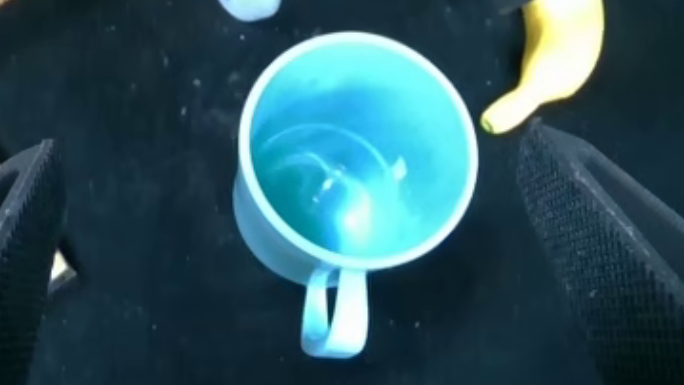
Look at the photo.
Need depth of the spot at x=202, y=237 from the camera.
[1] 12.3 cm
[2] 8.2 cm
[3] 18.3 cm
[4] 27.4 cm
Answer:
4
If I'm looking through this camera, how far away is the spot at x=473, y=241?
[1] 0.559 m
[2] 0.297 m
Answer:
2
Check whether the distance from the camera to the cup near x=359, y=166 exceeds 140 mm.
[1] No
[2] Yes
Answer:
2
